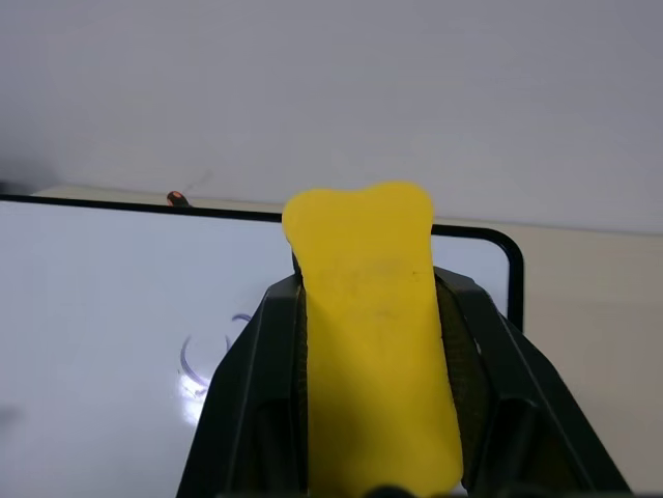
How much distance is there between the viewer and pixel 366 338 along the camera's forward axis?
86 millimetres

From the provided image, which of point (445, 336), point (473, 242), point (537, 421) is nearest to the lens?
point (537, 421)

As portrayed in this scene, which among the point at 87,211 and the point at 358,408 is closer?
the point at 358,408

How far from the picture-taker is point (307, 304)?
0.090 m

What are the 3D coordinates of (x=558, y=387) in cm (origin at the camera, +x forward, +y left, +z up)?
(6.5, -3.7, -2.2)

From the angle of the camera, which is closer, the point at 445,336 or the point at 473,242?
the point at 445,336

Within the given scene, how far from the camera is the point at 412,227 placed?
97 millimetres

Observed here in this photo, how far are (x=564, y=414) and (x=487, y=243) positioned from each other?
96 millimetres

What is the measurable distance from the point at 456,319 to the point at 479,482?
0.094 ft

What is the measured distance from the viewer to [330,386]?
0.083 meters

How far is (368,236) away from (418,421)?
41mm

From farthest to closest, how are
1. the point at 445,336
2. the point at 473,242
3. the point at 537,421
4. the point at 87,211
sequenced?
the point at 87,211
the point at 473,242
the point at 445,336
the point at 537,421

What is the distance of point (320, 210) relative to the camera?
99 mm

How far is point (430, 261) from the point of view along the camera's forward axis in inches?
3.67

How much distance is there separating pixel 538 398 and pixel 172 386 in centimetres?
12.4

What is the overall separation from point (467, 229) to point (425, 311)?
80mm

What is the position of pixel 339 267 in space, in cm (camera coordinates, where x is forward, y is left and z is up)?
(9.3, -0.3, -0.4)

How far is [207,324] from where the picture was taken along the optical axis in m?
0.155

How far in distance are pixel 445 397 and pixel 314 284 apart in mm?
35

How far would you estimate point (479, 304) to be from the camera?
0.264ft

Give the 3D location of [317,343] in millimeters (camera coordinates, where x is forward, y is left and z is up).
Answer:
(86, 2, -20)

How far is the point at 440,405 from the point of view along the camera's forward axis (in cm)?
7.9

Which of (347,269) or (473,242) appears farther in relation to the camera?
(473,242)
